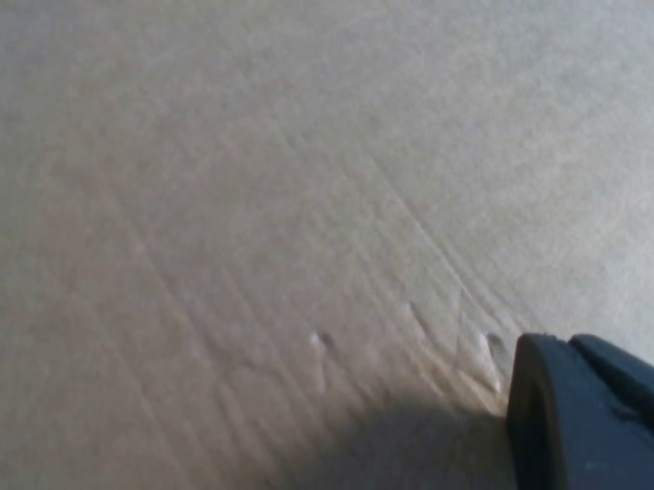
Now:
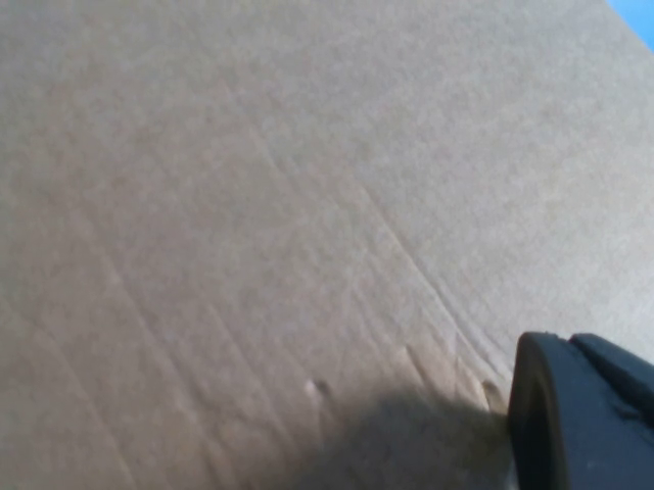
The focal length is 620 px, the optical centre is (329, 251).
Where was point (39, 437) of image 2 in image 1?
[75, 379]
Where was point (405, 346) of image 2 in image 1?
[408, 302]
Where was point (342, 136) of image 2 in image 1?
[352, 112]
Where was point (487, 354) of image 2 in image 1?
[493, 309]
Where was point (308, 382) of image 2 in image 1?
[312, 335]
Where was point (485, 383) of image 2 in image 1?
[490, 335]
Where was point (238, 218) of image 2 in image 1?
[250, 192]
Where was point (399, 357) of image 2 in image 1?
[402, 312]
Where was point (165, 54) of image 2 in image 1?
[184, 49]
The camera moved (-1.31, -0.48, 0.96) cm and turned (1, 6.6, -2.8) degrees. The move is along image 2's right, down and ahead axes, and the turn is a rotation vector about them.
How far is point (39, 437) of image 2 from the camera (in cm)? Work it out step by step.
Same point in image 1: (75, 379)
Lens distortion: small
Without the rotation = (75, 379) rotated by (-1, -6.6, 2.8) degrees = (-21, 383)
Disparity in x = -21 - 39 = -60 px
Pixels from centre = -21 - 329 = -350 px
Depth = (focal length * move right - pixels from centre * move ahead) / disparity = (620 * (-1.31) - (-350) * 0.96) / (-60) = (-812.2 - (-336)) / (-60) = -476.2 / (-60) = 7.9 cm
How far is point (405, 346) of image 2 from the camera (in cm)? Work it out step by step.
Same point in image 1: (408, 302)
Lens distortion: small
Without the rotation = (408, 302) rotated by (-1, -6.6, 2.8) degrees = (333, 315)
Disparity in x = 333 - 405 = -72 px
Pixels from centre = 333 - 329 = 4 px
Depth = (focal length * move right - pixels from centre * move ahead) / disparity = (620 * (-1.31) - 4 * 0.96) / (-72) = (-812.2 - 3.84) / (-72) = -816.04 / (-72) = 11.3 cm
